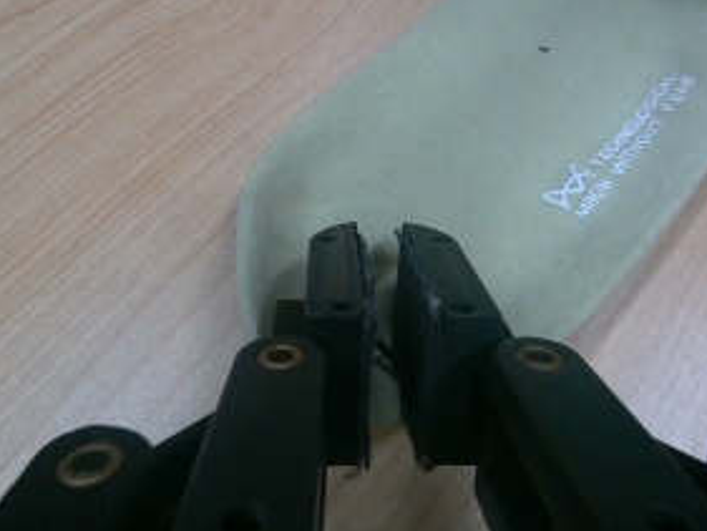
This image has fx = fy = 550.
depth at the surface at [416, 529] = 9.9 cm
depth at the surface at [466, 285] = 7.9 cm
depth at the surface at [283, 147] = 11.1 cm
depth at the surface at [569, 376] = 6.8 cm
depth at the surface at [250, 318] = 10.4 cm
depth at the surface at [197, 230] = 12.2 cm
